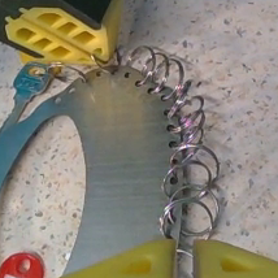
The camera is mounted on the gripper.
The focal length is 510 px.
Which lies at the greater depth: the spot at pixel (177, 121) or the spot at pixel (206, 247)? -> the spot at pixel (177, 121)
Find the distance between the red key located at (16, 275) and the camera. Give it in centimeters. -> 25.5 centimeters
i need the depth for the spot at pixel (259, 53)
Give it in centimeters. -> 26.2 centimeters
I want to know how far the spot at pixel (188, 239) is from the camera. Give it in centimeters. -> 22.9 centimeters
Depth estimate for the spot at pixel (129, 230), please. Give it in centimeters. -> 24.6 centimeters
